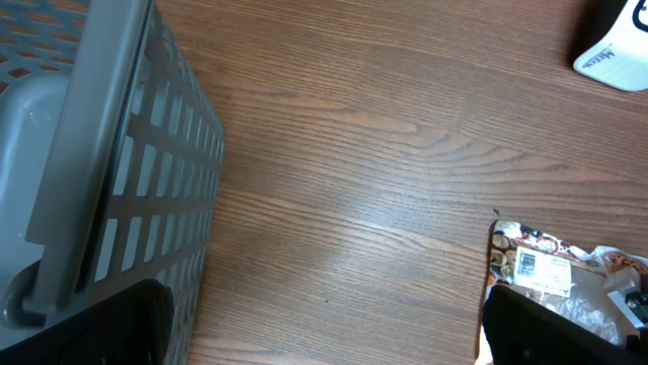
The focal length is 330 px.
Q: Is the spot at pixel (152, 131) nearer the camera than the spot at pixel (529, 137), or is it the reverse?
A: the spot at pixel (152, 131)
Q: distance the spot at pixel (167, 97) and the spot at pixel (152, 131)
(in inches)
A: approximately 0.9 inches
Q: Is the spot at pixel (474, 112) more than 30 inches from where the picture was taken?
A: no
Q: Estimate how far from the lens the spot at pixel (198, 320) is. (in inches)
A: approximately 14.2 inches
Q: Estimate, in the real 3D scene, the distance from the spot at pixel (198, 320) to the spot at pixel (474, 112). (in inches)
A: approximately 15.5 inches
Q: The spot at pixel (224, 191) is how far from the camera? (in inches)
A: approximately 14.7 inches
Q: Estimate how far from the lens the spot at pixel (317, 349) is. (in inches)
A: approximately 14.2 inches
Q: Would you say the spot at pixel (167, 97) sits under 4 inches away from the camera?
A: no
